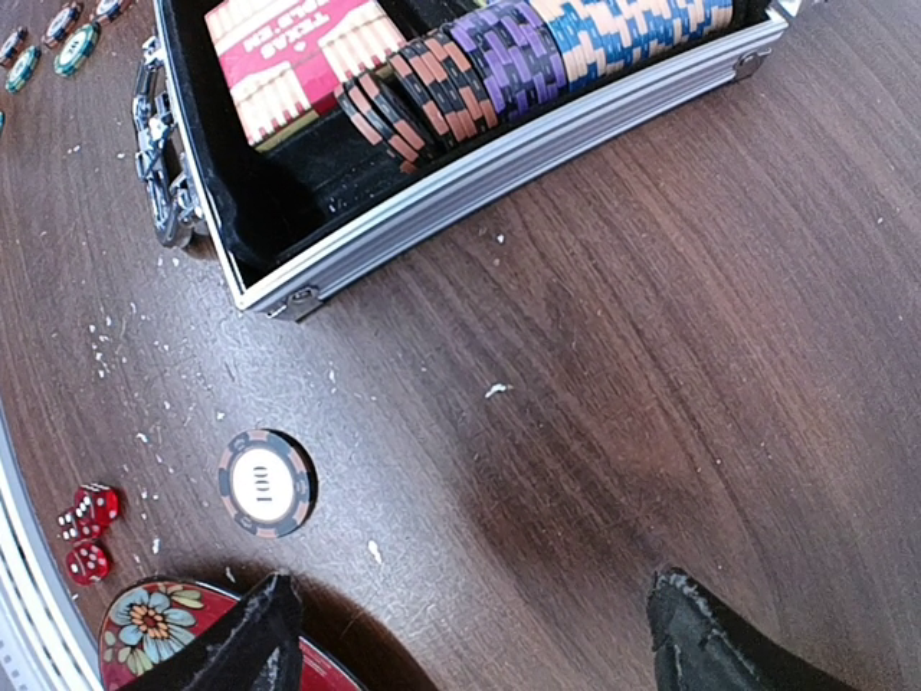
**how far to strafe and how far to raise or lower to aim at the red die at [88, 560]
A rough figure will do.**
Left by 175 millimeters, then down by 69 millimeters

**left or right to line up w/ the chip at [266, 475]?**
Left

**How far from the camera would you say the chip at [266, 475] is? A rough figure will do.**
Approximately 159 millimeters

**How deep is the red die at [88, 560] relative to the fingertips, in the gripper's pointing direction? A rough figure will do.**
Approximately 44 millimeters

